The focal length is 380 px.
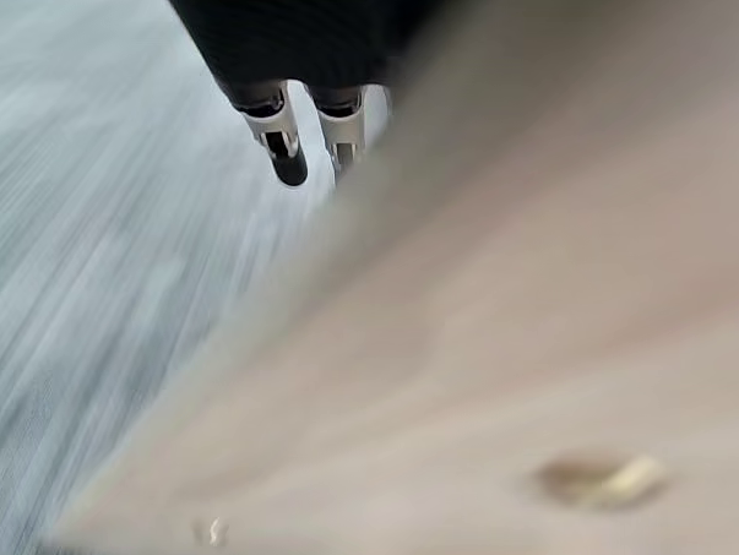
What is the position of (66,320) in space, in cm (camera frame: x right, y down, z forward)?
(-47.6, 6.8, 61.1)

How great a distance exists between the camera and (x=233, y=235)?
884 millimetres

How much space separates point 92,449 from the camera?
539mm

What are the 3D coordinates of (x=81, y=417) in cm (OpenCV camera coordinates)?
(-41.5, 20.2, 55.4)

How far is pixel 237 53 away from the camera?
0.226ft

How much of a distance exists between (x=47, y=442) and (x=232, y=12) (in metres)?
0.670

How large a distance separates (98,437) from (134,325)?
187 mm

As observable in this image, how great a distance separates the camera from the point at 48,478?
0.498m

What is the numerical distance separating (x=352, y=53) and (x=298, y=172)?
9.9 centimetres

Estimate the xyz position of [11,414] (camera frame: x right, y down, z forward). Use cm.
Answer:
(-47.7, 18.4, 51.0)

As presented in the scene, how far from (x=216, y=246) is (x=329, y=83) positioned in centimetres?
83.4

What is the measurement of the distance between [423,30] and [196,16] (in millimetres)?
35

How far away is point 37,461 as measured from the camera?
500 millimetres

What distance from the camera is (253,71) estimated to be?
0.074 metres

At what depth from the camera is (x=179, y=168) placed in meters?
0.893

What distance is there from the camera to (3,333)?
552 millimetres

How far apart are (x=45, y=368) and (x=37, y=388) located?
3.2 cm

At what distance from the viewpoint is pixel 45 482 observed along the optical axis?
0.495 metres
